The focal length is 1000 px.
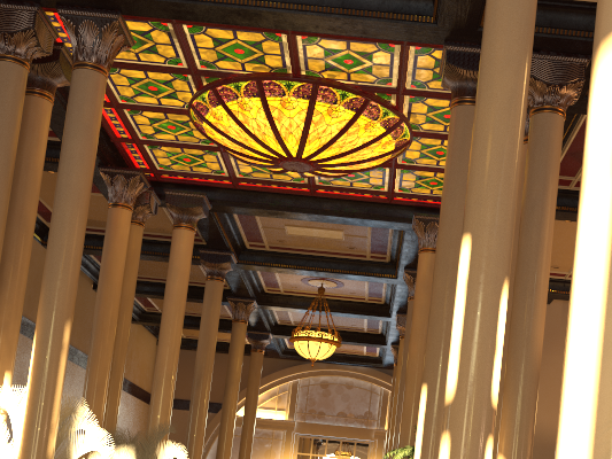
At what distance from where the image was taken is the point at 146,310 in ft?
91.2

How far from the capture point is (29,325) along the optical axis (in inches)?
796

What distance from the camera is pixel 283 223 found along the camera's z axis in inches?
726

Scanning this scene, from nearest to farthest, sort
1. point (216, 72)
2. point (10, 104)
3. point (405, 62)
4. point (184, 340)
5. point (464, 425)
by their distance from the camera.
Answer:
1. point (464, 425)
2. point (10, 104)
3. point (405, 62)
4. point (216, 72)
5. point (184, 340)

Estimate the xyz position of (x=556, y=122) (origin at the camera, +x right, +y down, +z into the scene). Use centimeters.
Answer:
(254, -108, 1047)

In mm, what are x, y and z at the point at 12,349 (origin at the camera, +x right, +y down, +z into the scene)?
(-3191, 1315, 11043)

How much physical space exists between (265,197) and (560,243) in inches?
208

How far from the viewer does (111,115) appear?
1441 centimetres

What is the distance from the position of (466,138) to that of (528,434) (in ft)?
10.1

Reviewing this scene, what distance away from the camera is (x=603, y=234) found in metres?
2.46

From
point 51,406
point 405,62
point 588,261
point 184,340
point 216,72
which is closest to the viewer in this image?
point 588,261

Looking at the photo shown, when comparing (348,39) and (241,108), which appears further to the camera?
(241,108)

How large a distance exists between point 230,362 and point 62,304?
1320 centimetres

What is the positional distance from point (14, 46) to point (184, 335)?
20.7m

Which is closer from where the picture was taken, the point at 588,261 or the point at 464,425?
the point at 588,261

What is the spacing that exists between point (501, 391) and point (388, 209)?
252 inches

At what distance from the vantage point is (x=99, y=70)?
10932 millimetres

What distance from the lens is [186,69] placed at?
12674 mm

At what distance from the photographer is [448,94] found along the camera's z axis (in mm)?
12413

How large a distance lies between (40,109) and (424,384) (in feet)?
17.6

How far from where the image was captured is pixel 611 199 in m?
2.47

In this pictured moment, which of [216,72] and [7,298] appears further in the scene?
[216,72]

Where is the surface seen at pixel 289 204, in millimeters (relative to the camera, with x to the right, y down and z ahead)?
(-268, -372, 16697)
